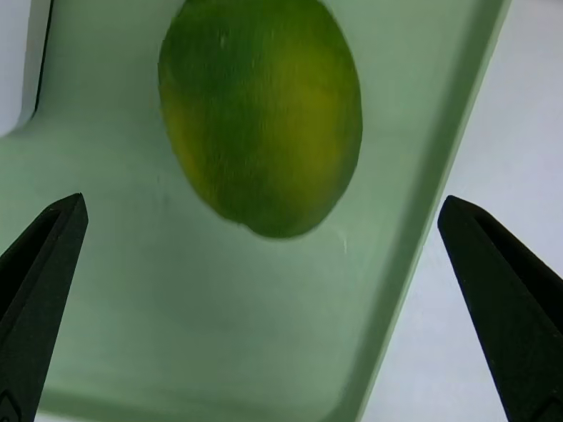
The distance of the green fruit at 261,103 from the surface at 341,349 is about 5.4 inches.
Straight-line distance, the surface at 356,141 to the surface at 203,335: 4.7 inches.
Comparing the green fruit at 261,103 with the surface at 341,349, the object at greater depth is the surface at 341,349.
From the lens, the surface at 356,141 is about 6.1 inches away.
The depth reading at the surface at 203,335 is 8.5 inches.
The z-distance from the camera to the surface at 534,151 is 8.3 inches.
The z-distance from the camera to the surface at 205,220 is 7.9 inches.
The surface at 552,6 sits 7.8 inches from the camera.
